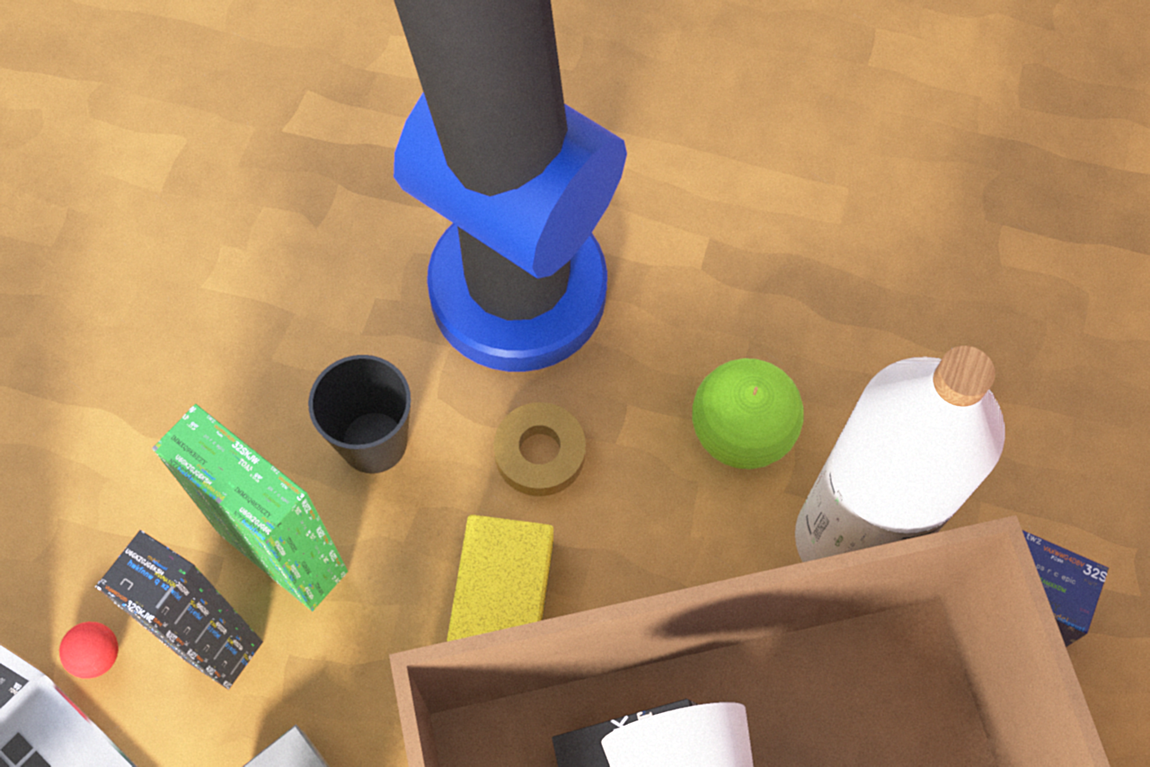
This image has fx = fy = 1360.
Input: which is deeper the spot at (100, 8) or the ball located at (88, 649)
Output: The farther one is the spot at (100, 8).
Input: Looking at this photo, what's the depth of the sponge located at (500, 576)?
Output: Estimated at 38.3 inches.
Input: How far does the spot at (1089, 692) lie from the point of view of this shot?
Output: Roughly 38.6 inches.
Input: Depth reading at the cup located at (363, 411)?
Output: It's 41.4 inches away.
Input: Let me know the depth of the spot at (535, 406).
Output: It's 41.1 inches away.
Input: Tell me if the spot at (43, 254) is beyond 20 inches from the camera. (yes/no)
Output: Yes
